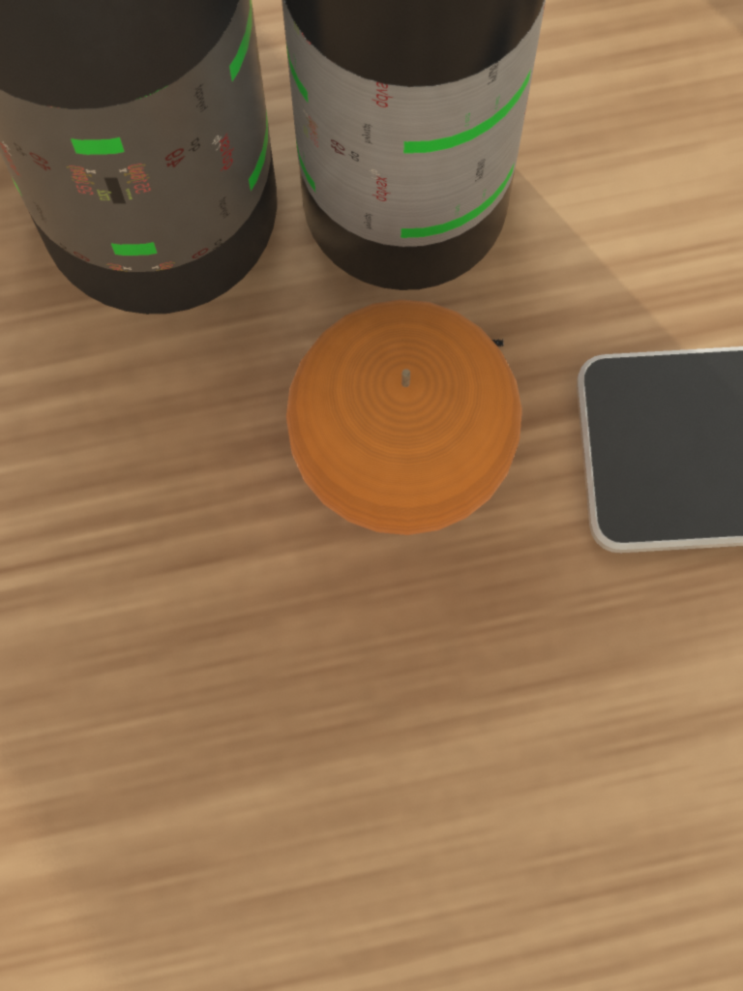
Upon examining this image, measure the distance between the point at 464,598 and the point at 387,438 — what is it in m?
0.083

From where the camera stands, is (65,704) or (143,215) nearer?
(143,215)

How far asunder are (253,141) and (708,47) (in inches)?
7.80

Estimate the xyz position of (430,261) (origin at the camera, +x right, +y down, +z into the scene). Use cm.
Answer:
(2.0, -8.1, 58.1)

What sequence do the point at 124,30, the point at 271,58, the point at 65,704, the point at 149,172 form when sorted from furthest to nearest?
the point at 271,58
the point at 65,704
the point at 149,172
the point at 124,30

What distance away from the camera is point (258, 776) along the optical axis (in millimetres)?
560

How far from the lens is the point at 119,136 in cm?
46.9

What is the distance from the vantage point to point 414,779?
560 millimetres

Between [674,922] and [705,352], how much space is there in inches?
7.71

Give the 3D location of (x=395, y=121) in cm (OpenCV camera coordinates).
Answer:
(0.7, -10.7, 47.9)

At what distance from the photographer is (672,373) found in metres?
0.587

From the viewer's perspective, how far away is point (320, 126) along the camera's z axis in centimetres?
50.7

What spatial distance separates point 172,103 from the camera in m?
0.463

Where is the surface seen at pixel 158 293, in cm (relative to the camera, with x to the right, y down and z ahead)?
(-7.5, -7.1, 58.3)

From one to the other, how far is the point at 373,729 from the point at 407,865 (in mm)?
46

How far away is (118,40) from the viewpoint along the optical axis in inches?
16.63

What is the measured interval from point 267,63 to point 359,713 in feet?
0.810

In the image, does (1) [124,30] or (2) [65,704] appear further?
(2) [65,704]

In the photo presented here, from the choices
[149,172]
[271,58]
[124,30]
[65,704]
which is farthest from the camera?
[271,58]

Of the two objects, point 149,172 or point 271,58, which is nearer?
point 149,172

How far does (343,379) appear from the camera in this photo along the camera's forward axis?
524 millimetres

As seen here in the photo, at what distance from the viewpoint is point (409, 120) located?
0.478 metres

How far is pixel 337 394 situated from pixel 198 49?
12.1 centimetres
